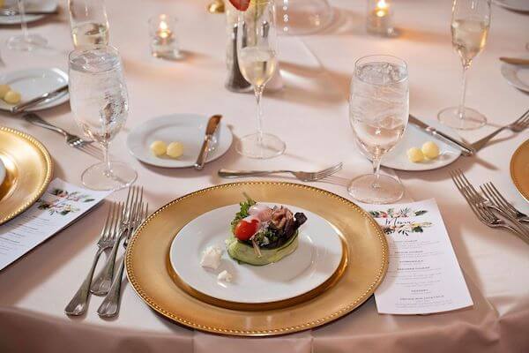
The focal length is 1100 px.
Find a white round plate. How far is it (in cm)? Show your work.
Position in the image: (256, 277)
Opposite edges: (169, 256), (339, 261)
Size in the image = sqrt((339 - 169)^2 + (261 - 256)^2) = 170 px
Real size ≈ 21.2 cm
Distance = focal length * real size / size in the image = 1100 * 21.2 / 170 = 137.2 cm
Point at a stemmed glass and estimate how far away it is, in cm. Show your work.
Position in the image: (378, 121)
Opposite edges: (375, 202), (382, 56)
Size in the image = sqrt((382 - 375)^2 + (202 - 56)^2) = 146 px
Real size ≈ 19.9 cm
Distance = focal length * real size / size in the image = 1100 * 19.9 / 146 = 149.9 cm
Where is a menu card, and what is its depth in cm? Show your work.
Position in the image: (418, 261)
Opposite edges: (403, 204), (432, 312)
Size in the image = sqrt((432 - 403)^2 + (312 - 204)^2) = 112 px
Real size ≈ 14.3 cm
Distance = focal length * real size / size in the image = 1100 * 14.3 / 112 = 140.4 cm
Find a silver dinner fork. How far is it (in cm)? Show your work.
Position in the image: (295, 173)
Opposite edges: (218, 173), (340, 168)
Size in the image = sqrt((340 - 218)^2 + (173 - 168)^2) = 122 px
Real size ≈ 18.0 cm
Distance = focal length * real size / size in the image = 1100 * 18.0 / 122 = 162.3 cm
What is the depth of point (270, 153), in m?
1.690
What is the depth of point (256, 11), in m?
1.734
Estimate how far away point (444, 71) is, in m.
1.964
